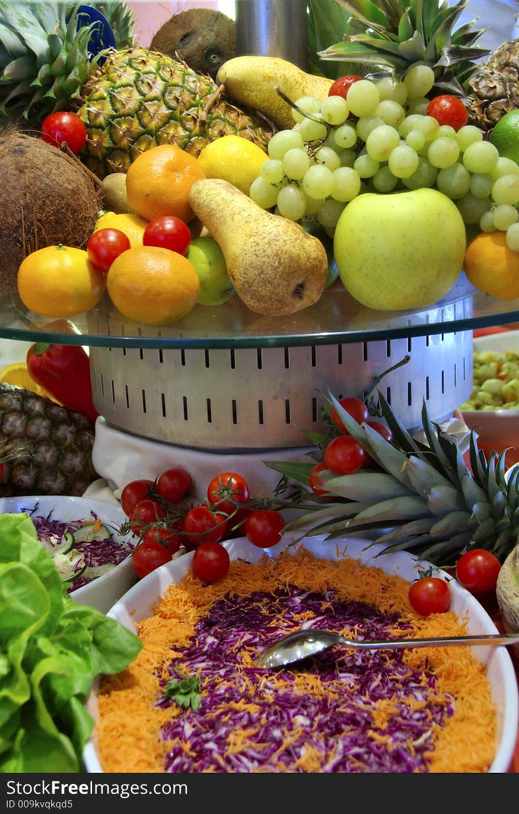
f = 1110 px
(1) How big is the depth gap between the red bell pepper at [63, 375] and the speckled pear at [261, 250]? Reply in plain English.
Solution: The difference in camera distance, the red bell pepper at [63, 375] minus the speckled pear at [261, 250], is 12.7 inches.
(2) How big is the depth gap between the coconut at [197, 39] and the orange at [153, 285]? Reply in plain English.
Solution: The difference in camera distance, the coconut at [197, 39] minus the orange at [153, 285], is 12.8 inches.
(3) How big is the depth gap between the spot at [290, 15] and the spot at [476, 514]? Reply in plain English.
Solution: The difference in camera distance, the spot at [290, 15] minus the spot at [476, 514], is 7.0 inches.
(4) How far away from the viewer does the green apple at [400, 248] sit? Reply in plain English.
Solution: The scene depth at the green apple at [400, 248] is 27.8 inches.
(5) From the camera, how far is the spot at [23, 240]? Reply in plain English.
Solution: From the lens, the spot at [23, 240] is about 30.4 inches away.
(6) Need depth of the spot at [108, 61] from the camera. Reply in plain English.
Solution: The camera sees the spot at [108, 61] at a depth of 37.8 inches.
